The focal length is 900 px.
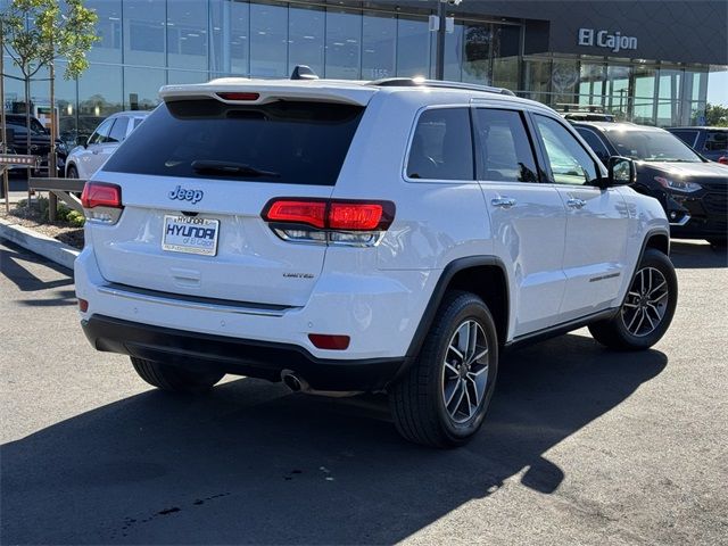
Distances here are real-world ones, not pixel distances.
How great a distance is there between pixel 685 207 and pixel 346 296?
33.0 ft

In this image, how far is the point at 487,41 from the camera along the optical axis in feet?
115

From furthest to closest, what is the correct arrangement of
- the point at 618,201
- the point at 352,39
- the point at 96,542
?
the point at 352,39 > the point at 618,201 > the point at 96,542

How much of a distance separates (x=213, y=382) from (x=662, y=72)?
37281 millimetres

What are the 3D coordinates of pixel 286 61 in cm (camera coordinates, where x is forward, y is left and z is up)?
(3111, 269, 729)

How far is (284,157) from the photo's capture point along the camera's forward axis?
168 inches

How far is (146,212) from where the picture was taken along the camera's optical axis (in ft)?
14.7

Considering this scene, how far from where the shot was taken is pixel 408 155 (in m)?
4.39

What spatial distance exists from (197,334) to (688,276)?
8.29m

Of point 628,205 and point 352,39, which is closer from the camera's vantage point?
point 628,205

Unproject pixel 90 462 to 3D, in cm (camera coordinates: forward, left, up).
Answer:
(442, 134, -93)

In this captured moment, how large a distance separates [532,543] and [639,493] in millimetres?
830

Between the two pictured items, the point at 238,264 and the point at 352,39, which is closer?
the point at 238,264

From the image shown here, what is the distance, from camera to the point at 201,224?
4.29 m

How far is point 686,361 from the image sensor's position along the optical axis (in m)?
6.80

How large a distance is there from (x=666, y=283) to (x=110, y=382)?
14.1 feet

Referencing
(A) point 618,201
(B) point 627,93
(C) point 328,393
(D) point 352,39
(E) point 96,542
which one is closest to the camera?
(E) point 96,542

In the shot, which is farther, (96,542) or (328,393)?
(328,393)

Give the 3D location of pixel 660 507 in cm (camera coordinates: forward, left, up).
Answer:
(407, -134, -106)

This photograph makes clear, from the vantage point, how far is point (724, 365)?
666 centimetres

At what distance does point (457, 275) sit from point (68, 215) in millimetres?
10168

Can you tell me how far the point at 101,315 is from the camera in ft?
15.1

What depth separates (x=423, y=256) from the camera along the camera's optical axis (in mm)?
4273
